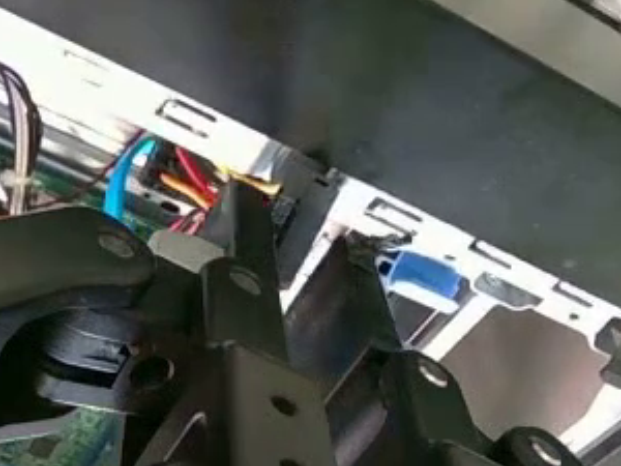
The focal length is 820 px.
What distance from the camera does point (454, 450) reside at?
10.1 centimetres

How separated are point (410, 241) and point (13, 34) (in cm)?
9.0

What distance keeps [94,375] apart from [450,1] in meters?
0.088

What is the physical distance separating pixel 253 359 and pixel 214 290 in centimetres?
2.3

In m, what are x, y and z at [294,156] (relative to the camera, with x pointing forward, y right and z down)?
(0.163, -0.003, -0.015)

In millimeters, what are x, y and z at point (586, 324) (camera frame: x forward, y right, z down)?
(204, 66, 22)

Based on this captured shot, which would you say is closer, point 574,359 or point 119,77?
point 119,77

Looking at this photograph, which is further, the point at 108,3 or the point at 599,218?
the point at 599,218

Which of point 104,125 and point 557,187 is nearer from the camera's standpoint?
point 557,187

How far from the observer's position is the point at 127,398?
0.366 feet

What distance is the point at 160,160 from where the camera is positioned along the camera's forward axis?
190 mm

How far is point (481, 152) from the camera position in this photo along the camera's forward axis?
15.8 centimetres

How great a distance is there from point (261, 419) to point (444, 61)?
0.084 metres

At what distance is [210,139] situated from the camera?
6.39 inches

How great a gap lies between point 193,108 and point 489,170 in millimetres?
57

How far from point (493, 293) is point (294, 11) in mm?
92

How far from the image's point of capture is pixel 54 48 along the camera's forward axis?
0.150 meters

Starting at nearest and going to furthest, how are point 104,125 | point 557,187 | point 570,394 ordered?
point 557,187 → point 570,394 → point 104,125

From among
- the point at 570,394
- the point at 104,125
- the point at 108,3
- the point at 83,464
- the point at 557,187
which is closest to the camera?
the point at 108,3

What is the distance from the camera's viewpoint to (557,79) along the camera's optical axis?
5.89 inches

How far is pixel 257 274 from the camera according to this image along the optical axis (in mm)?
127

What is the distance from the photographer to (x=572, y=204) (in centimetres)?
16.5

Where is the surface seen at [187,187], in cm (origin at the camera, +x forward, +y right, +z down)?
(18.1, -2.7, -1.0)
